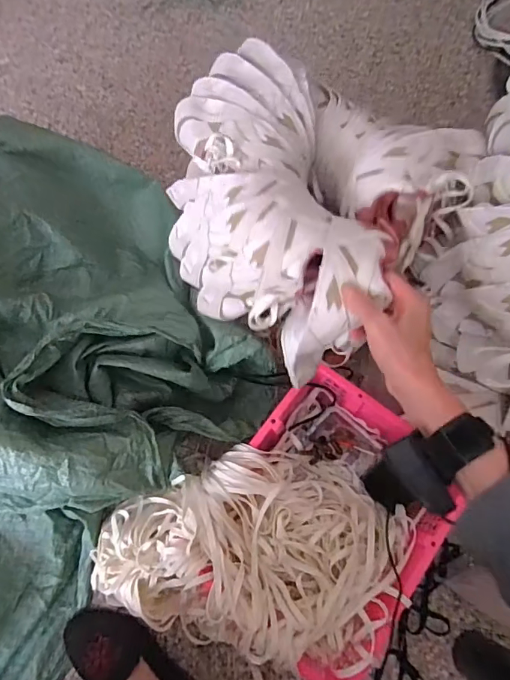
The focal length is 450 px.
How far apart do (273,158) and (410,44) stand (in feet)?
2.092

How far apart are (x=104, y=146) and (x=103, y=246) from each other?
328mm

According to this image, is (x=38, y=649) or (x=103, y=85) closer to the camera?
(x=38, y=649)

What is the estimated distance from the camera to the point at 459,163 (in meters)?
0.555

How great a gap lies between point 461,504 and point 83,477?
39.2 centimetres

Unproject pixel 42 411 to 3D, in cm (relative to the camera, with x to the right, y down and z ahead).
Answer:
(-24.1, 8.2, 50.7)

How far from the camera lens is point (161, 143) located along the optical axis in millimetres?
903

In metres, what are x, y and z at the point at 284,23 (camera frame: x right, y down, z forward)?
(0.065, -0.697, 0.983)

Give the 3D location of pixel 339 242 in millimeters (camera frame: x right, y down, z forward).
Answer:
(86, -100, 457)

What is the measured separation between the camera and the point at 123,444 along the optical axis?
54.2 cm

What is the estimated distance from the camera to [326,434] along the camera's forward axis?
71.0 centimetres

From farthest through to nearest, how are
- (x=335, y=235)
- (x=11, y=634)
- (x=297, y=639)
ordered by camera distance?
(x=11, y=634) → (x=297, y=639) → (x=335, y=235)

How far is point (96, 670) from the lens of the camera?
1.886 feet

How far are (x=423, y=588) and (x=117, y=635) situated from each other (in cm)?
43.3

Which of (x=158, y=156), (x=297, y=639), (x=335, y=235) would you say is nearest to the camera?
(x=335, y=235)

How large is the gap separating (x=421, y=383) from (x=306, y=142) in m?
0.379

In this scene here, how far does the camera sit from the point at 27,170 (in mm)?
585

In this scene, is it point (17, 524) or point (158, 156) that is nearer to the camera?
point (17, 524)

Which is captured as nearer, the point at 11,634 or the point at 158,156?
the point at 11,634

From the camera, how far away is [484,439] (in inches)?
14.25

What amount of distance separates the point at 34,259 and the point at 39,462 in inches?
10.51

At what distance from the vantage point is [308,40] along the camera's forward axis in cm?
96.9

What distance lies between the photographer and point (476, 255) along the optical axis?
0.477 metres
